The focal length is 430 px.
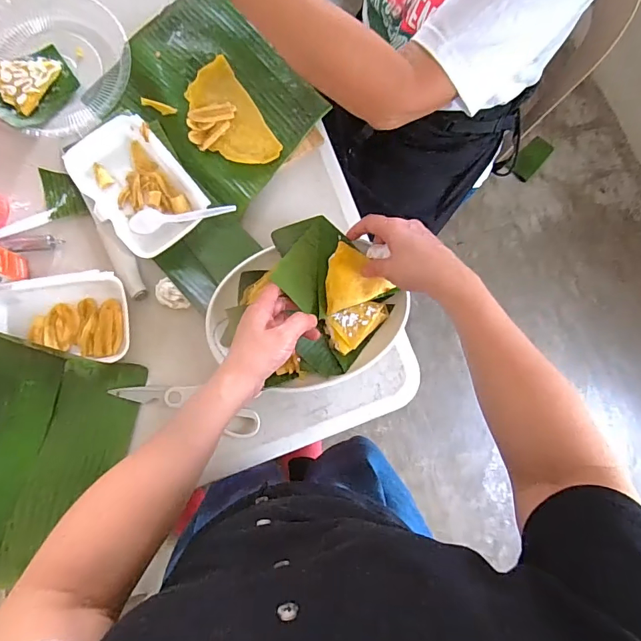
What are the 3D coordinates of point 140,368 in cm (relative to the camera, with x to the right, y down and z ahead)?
(-23.0, 6.2, 55.5)

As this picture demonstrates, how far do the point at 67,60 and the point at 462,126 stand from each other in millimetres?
605

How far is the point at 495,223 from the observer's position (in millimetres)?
1377

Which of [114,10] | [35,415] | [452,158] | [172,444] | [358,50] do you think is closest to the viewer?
[172,444]

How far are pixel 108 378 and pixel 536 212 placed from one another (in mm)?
1351

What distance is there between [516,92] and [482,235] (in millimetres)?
736

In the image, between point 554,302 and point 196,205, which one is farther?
point 554,302

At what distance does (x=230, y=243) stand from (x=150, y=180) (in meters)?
0.132

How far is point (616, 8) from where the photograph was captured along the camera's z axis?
2.184 ft

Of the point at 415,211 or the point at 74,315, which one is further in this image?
the point at 415,211

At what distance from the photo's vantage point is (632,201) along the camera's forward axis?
140.8 cm

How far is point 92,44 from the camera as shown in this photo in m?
0.599

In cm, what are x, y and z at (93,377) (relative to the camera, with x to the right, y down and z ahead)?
(-28.2, 7.1, 54.0)

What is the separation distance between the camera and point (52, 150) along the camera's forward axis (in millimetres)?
581

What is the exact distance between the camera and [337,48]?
43.9cm

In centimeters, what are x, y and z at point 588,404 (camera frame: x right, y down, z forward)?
(80.7, 25.2, 130.8)

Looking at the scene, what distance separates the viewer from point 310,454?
3.895 ft

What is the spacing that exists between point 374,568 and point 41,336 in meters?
0.507

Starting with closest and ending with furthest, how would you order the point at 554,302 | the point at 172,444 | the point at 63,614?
the point at 63,614, the point at 172,444, the point at 554,302

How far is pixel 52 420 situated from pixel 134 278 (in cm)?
20.2

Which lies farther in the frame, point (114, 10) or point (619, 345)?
point (619, 345)

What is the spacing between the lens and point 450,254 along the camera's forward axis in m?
0.421

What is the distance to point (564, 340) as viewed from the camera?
1.348m
